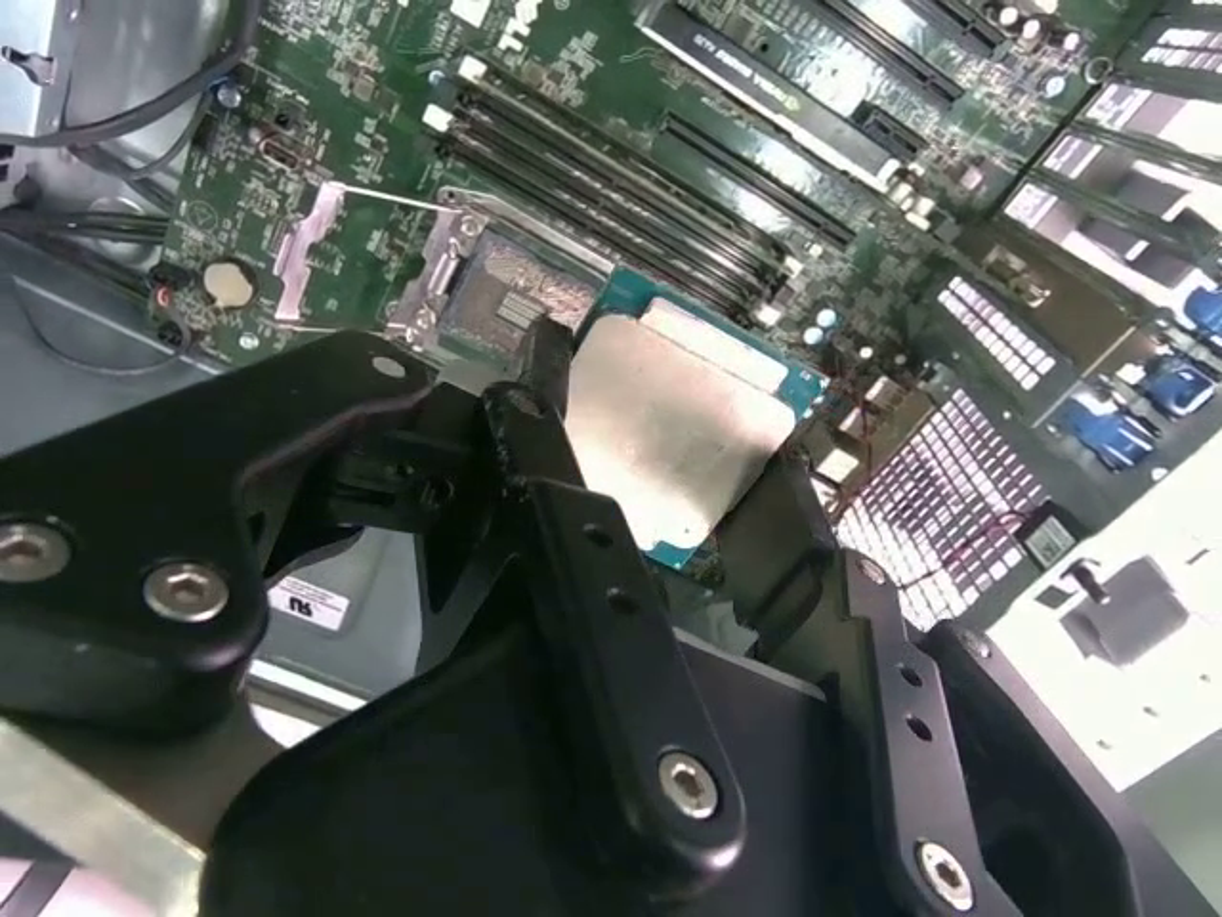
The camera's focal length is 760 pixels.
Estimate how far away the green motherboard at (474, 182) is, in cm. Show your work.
Physical size ~ 33.1 cm
Edges: (182, 182), (1014, 182)
Size in pixels = 1014 - 182 = 832 px
Distance = focal length * physical size / size in pixels = 760 * 33.1 / 832 = 30.2 cm
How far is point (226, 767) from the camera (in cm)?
5.8
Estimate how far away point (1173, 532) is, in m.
0.20
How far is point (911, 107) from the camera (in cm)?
28.2
